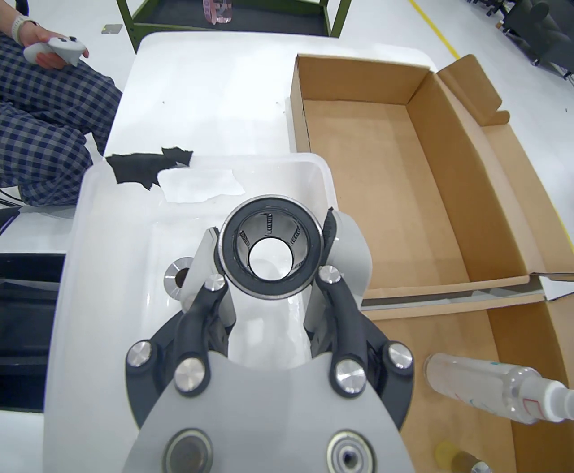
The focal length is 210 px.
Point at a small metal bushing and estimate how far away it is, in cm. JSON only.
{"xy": [176, 279], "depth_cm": 18.3}
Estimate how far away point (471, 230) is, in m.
0.25
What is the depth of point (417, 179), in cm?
30.0
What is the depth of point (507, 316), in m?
0.22
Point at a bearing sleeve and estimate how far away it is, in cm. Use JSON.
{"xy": [269, 287], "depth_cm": 9.9}
